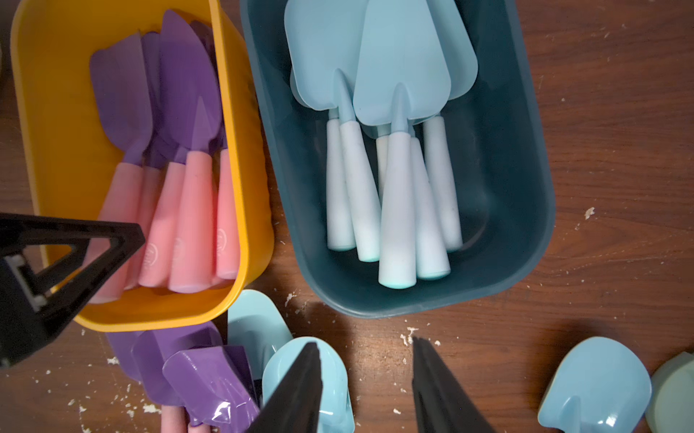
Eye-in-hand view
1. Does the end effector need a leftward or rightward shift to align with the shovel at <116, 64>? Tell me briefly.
With the gripper as reference, the shovel at <116, 64> sits to the left.
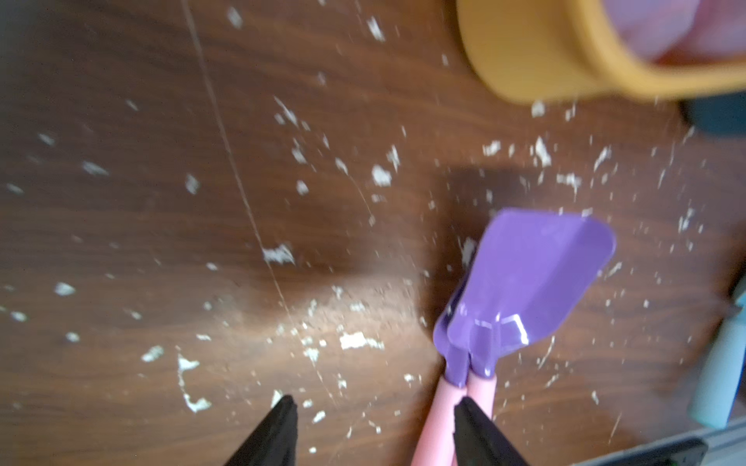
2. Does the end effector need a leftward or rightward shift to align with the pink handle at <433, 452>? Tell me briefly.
With the gripper as reference, the pink handle at <433, 452> sits to the right.
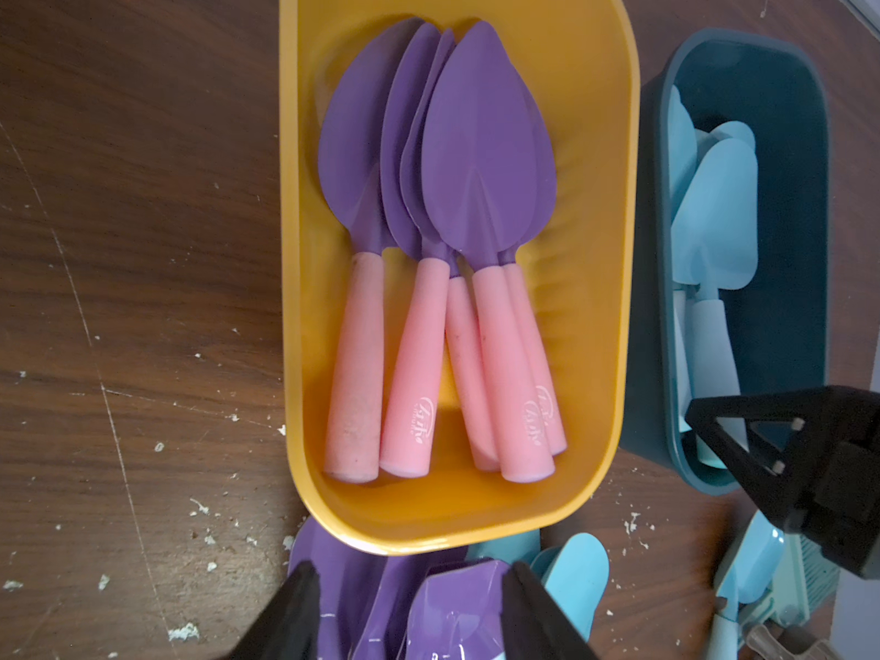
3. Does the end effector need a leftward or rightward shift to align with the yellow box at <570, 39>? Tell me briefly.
With the gripper as reference, the yellow box at <570, 39> sits to the right.
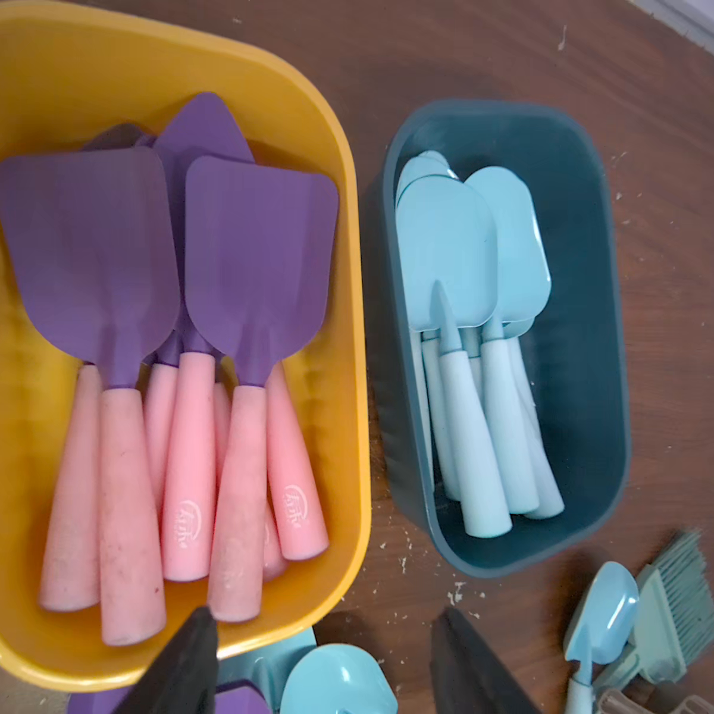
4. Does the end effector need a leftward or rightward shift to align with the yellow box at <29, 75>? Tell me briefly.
With the gripper as reference, the yellow box at <29, 75> sits to the left.
